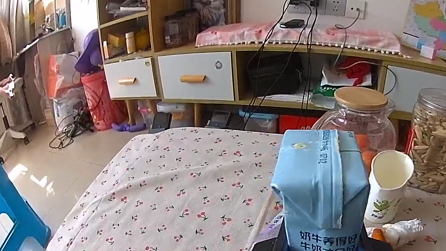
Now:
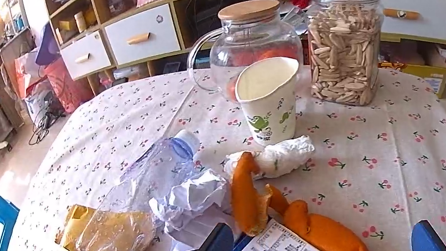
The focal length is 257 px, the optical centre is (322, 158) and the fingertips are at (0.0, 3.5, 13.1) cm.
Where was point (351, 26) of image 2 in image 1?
out of view
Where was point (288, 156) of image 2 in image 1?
[406, 234]
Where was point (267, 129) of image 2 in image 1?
[385, 210]
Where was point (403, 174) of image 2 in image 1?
out of view
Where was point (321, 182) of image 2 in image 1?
out of view
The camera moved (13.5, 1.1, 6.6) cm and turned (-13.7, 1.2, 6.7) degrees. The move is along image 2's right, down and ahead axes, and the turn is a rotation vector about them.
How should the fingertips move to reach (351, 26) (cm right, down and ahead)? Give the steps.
Match in image 1: out of view, so can't triangulate
Estimated depth ≈ 26.2 cm
Right of the camera ≈ 3.3 cm
Down from the camera ≈ -14.9 cm
Offset = (right, down, depth) - fingertips = (3.3, -14.9, 26.2) - (0.0, 3.5, 13.1) = (3.3, -18.4, 13.1) cm
If I closed now, would that point be between the fingertips? no
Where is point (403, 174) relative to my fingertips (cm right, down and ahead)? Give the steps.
Match in image 1: out of view, so can't triangulate
Estimated depth ≈ 26.2 cm
Right of the camera ≈ 8.5 cm
Down from the camera ≈ 1.6 cm
Offset = (right, down, depth) - fingertips = (8.5, 1.6, 26.2) - (0.0, 3.5, 13.1) = (8.5, -1.9, 13.1) cm
If I closed now, would that point be between the fingertips? no
